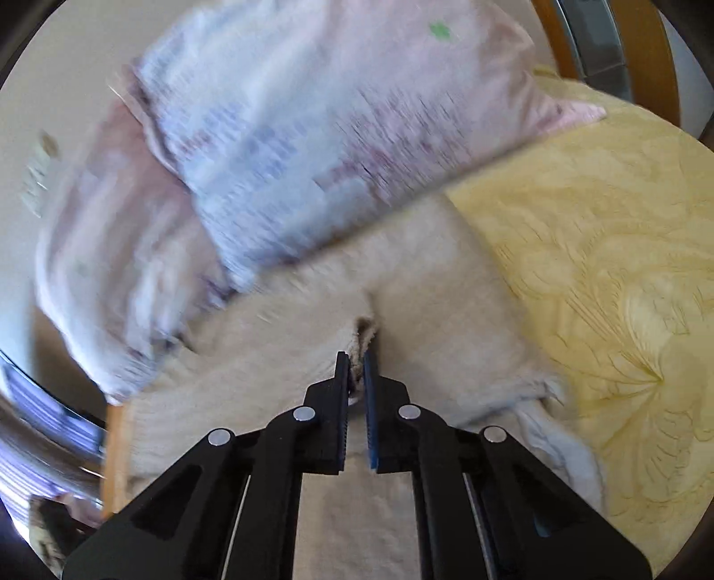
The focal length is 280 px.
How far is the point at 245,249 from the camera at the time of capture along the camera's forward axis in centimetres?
25.0

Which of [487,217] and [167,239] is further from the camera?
[167,239]

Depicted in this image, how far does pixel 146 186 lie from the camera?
243 mm

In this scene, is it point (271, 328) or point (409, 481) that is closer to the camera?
point (409, 481)

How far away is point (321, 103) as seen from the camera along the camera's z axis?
179 mm

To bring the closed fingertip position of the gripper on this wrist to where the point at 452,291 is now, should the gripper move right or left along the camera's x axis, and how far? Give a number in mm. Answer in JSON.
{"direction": "right", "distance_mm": 49}

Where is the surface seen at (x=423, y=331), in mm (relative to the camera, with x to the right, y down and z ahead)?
(33, 20, 131)

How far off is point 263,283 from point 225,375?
0.101 meters

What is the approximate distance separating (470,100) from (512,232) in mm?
114

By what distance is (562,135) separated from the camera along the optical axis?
0.183 m

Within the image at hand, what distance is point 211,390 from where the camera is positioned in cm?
23.6

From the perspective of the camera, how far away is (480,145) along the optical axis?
196 millimetres

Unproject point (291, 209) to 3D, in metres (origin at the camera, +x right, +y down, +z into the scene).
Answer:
(-0.056, -0.070, 0.226)

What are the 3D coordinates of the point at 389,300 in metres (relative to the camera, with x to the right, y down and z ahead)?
(0.019, 0.006, 0.157)

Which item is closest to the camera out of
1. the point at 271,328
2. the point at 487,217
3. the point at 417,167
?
the point at 487,217

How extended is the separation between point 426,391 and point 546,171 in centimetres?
20.0

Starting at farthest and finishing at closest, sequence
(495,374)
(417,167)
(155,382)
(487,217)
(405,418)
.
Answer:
(155,382)
(417,167)
(487,217)
(495,374)
(405,418)

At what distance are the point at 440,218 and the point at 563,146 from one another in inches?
6.43

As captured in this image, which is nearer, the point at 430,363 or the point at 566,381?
the point at 566,381

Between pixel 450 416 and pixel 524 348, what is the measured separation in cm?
4.3

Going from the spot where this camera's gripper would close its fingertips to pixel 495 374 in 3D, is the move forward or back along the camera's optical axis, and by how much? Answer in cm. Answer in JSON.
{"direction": "back", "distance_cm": 2.6}

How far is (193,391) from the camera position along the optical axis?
25.0 cm

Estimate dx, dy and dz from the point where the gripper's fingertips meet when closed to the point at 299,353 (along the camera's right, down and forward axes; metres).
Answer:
(-0.044, 0.010, 0.071)

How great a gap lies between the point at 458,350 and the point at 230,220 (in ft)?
0.756

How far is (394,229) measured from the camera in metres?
0.211

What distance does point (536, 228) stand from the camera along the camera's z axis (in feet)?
0.505

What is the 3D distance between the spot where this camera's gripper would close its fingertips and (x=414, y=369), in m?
0.027
